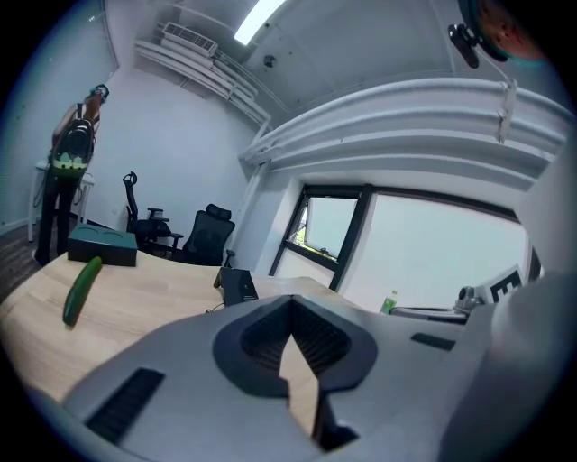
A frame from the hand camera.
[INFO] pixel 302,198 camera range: 71.8 in
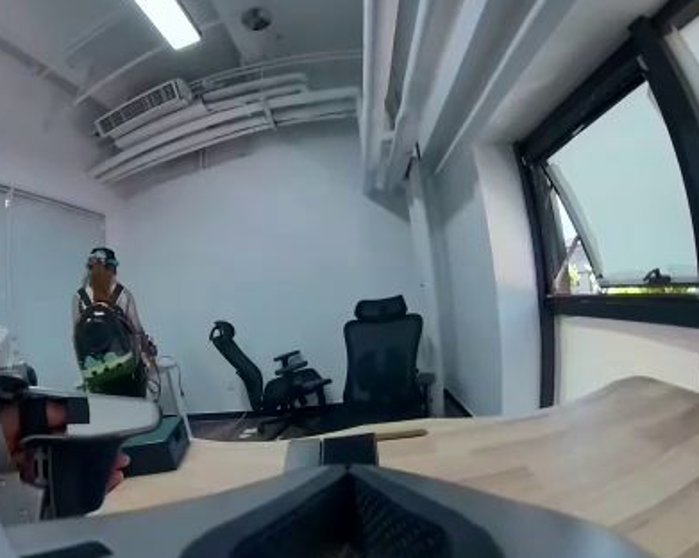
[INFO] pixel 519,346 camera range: 47.2 in
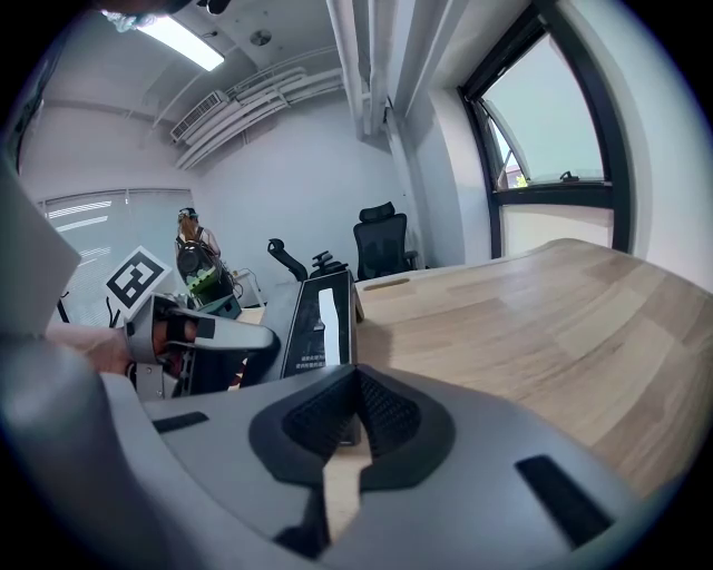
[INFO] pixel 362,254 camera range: 58.5 in
